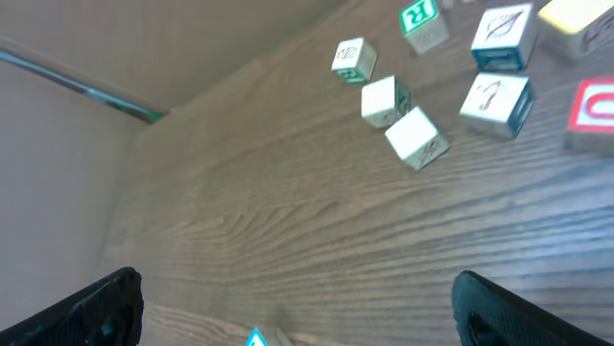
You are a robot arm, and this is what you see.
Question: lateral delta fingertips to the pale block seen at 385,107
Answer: 6.4 cm right

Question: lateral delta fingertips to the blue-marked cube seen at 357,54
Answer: 4.9 cm right

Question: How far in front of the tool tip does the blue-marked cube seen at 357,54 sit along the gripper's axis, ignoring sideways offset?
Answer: 24.3 cm

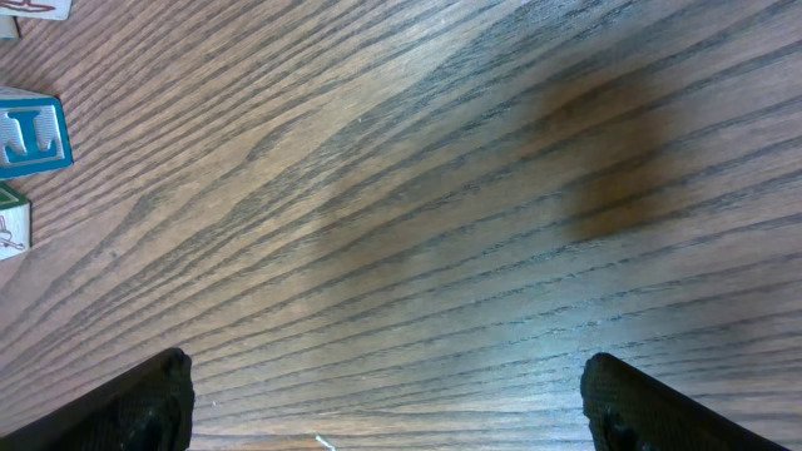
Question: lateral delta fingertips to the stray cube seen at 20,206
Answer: 18.1 cm left

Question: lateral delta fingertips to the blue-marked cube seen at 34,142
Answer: 14.6 cm left

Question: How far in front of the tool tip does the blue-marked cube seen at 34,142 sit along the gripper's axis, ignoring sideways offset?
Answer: 8.7 cm

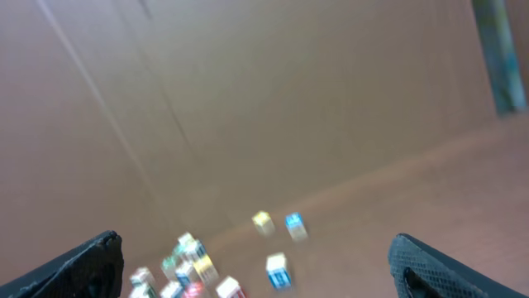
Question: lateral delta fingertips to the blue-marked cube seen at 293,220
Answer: 5.5 cm right

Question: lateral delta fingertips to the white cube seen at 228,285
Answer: 5.3 cm left

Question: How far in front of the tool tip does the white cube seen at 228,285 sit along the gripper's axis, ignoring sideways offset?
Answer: 21.3 cm

